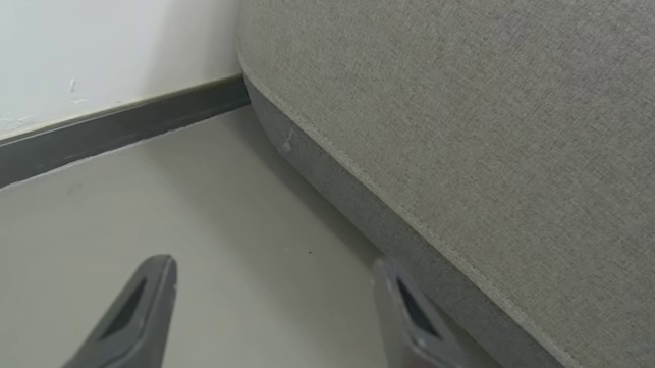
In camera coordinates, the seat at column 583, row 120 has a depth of 29.6 centimeters.
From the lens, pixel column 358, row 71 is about 38.5 centimeters away.
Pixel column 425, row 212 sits 38.1 centimeters from the camera.
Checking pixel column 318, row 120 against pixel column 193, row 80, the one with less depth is pixel column 318, row 120.
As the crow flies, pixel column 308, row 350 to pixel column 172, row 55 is 32.0 centimeters.
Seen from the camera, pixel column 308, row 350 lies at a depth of 42.0 centimeters.
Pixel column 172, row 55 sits 50.5 centimeters from the camera.
